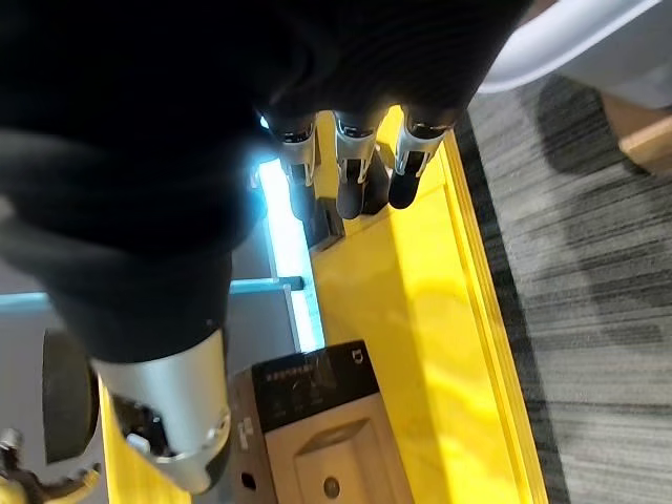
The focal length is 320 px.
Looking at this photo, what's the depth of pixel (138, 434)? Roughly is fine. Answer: About 9 centimeters from the camera.
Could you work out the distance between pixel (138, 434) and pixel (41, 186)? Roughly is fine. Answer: About 7 centimeters.
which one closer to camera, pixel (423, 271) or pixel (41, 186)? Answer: That's pixel (41, 186).
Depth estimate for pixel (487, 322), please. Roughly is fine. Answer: Looks like 48 centimeters.
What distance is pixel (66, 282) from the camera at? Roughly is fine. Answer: About 6 centimeters.
